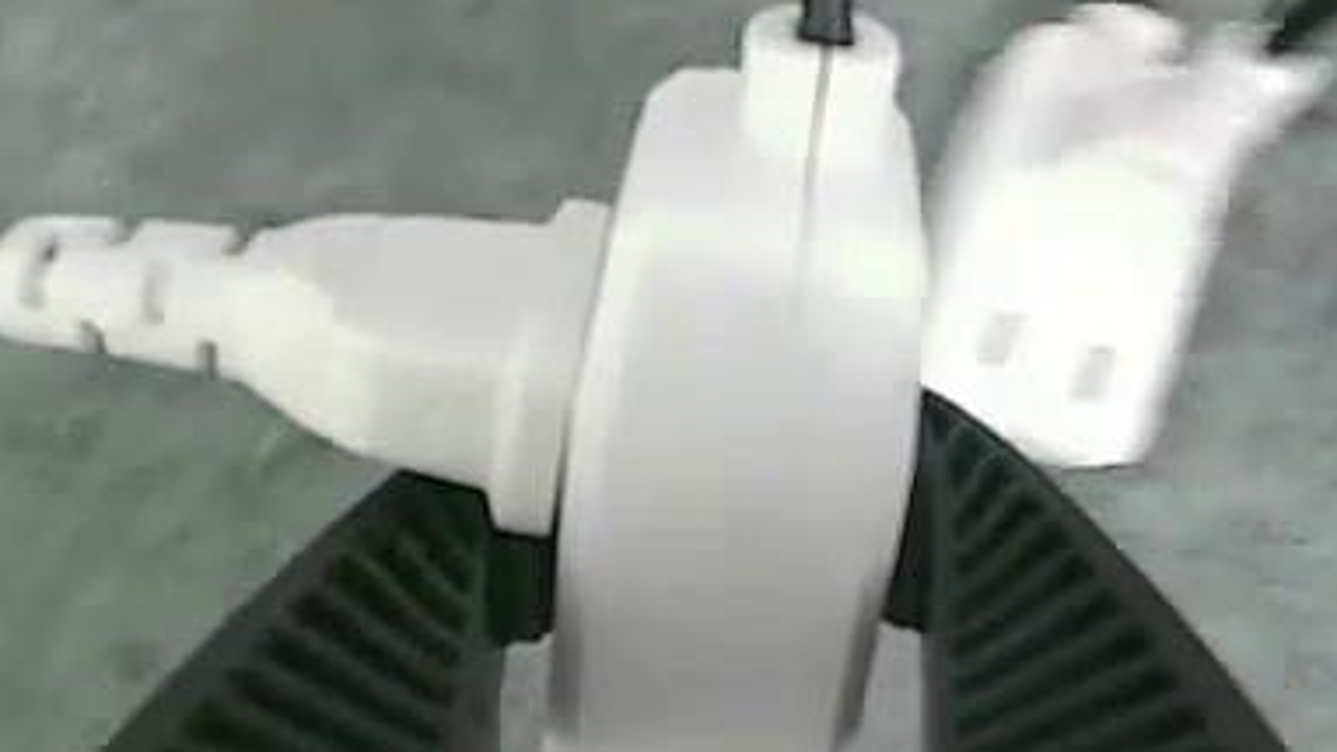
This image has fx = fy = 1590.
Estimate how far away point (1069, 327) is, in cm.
18.4
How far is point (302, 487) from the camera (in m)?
0.188
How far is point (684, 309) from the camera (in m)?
0.109
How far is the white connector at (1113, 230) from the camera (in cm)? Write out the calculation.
Physical size ≈ 3.5 cm
Edges: (945, 151), (1207, 275)
Apparent size = √((1207 − 945)² + (275 − 151)²) = 290 px
Distance = focal length × physical size ÷ apparent size = 1590 × 3.5 ÷ 290 = 19.2 cm
